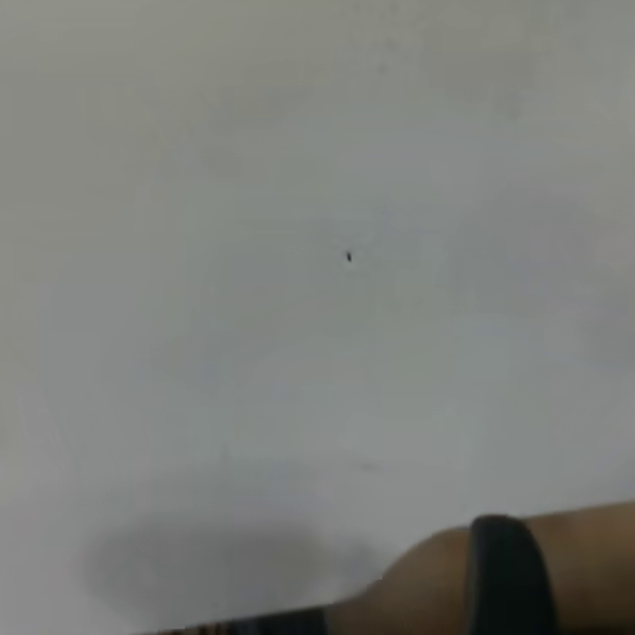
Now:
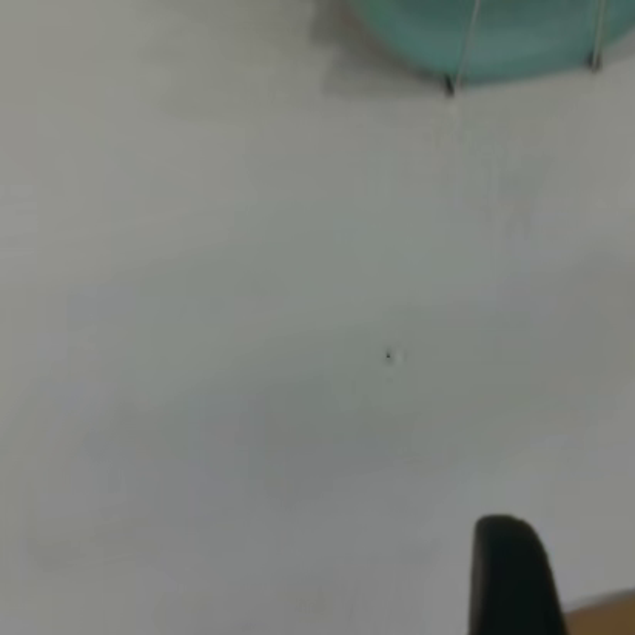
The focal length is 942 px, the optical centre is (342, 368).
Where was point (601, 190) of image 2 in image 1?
[590, 96]
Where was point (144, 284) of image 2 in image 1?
[87, 153]
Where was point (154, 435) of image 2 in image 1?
[95, 332]
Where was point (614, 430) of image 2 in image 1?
[559, 371]
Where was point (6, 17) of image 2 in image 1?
out of view
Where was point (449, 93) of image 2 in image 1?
out of view
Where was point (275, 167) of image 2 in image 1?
[240, 23]
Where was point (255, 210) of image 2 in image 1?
[214, 76]
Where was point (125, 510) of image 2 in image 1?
[63, 411]
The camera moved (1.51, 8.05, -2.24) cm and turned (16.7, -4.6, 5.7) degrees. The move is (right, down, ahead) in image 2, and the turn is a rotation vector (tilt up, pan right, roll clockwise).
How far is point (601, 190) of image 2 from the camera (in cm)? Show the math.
Same point in image 1: (590, 96)
Lens distortion: small
Without the rotation = (590, 96) rotated by (-16.7, 4.6, -5.7) degrees = (646, 348)
Parallax in y = 348 − 190 = 158 px
Pixels from centre = 348 − 368 = -20 px
Depth = (focal length × move down − pixels from centre × move ahead) ÷ parallax = (942 × 8.05 − (-20) × (-2.24)) ÷ 158 = (7583.1 − 44.8) ÷ 158 = 7538.3 ÷ 158 = 47.7 cm
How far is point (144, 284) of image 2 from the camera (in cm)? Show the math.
Same point in image 1: (87, 153)
Lens distortion: small
Without the rotation = (87, 153) rotated by (-16.7, 4.6, -5.7) degrees = (165, 454)
Parallax in y = 454 − 284 = 170 px
Pixels from centre = 454 − 368 = 86 px
Depth = (focal length × move down − pixels from centre × move ahead) ÷ parallax = (942 × 8.05 − 86 × (-2.24)) ÷ 170 = (7583.1 − (-192.64)) ÷ 170 = 7775.74 ÷ 170 = 45.7 cm
